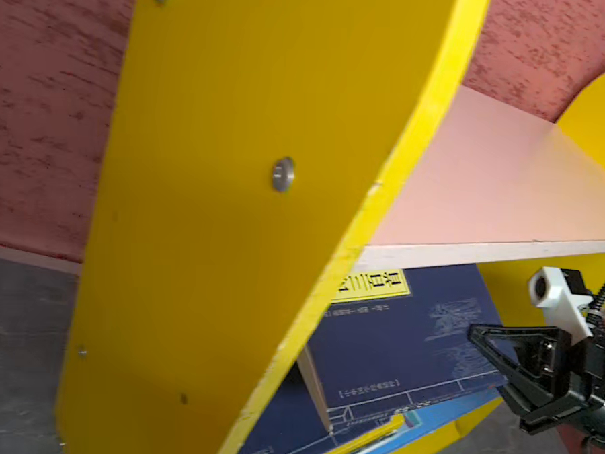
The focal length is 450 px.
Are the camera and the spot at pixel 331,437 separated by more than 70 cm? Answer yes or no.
no
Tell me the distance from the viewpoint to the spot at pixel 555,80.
53.8 cm
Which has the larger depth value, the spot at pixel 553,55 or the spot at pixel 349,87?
the spot at pixel 553,55
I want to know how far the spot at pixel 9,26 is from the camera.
48.5 cm
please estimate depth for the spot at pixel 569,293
38.3 cm
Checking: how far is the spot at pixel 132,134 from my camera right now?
28.4 cm
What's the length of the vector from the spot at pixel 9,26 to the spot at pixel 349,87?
45.7 cm
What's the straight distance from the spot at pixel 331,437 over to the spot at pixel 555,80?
47.9 cm
